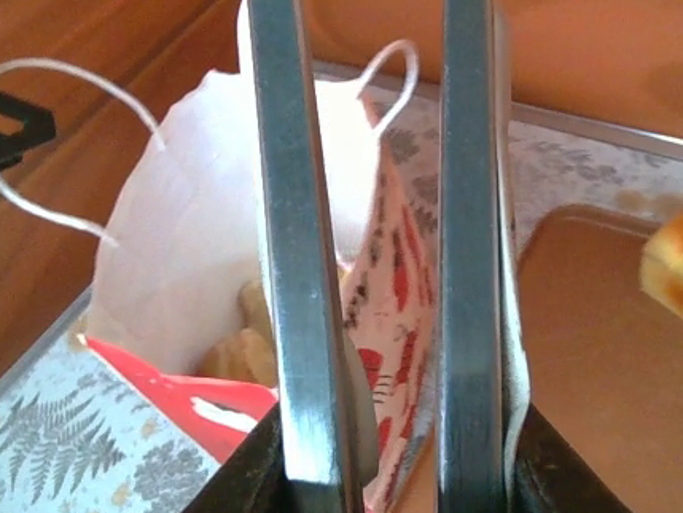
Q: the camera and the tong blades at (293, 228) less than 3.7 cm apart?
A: No
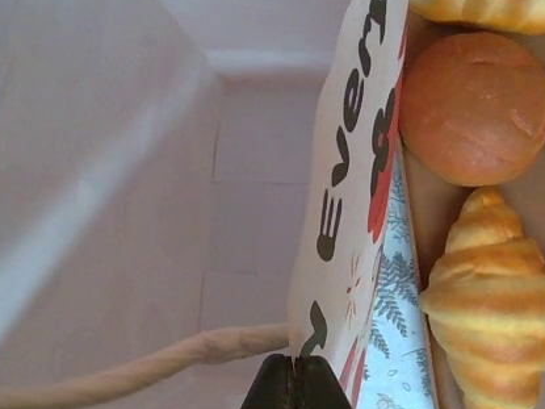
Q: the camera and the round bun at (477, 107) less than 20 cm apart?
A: No
